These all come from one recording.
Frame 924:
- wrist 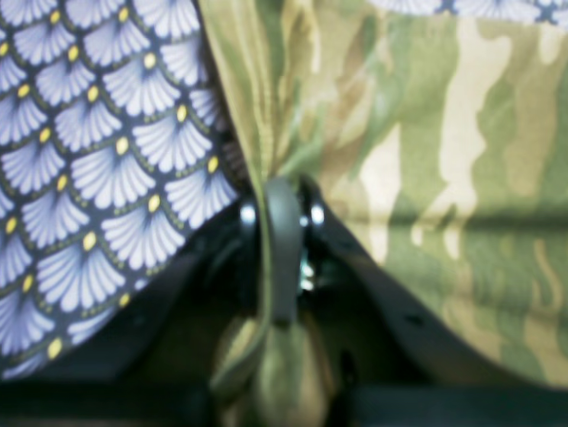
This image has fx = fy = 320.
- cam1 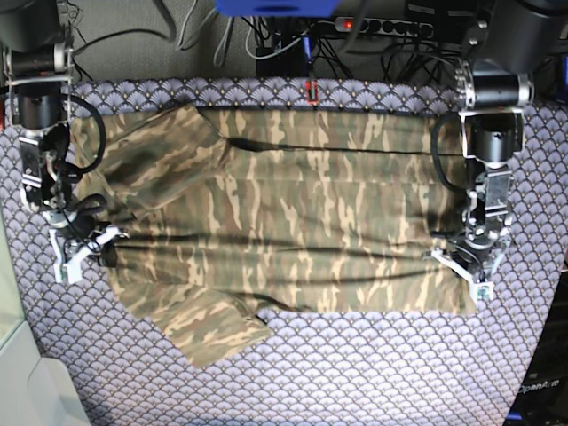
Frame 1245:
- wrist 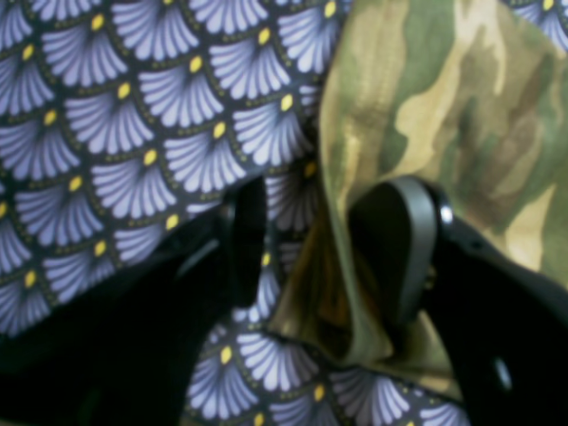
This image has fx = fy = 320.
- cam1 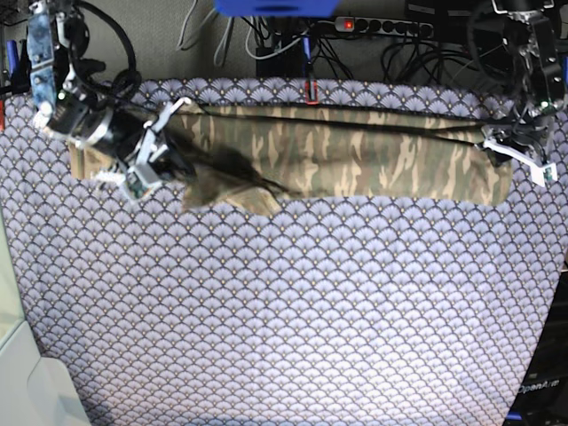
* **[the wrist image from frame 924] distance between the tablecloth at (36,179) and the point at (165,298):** 4.1 inches.
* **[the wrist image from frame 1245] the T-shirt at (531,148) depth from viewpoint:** 4.4 inches.
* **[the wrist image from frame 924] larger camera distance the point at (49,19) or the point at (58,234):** The point at (49,19).
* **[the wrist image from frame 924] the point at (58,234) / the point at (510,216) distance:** 6.5 inches.
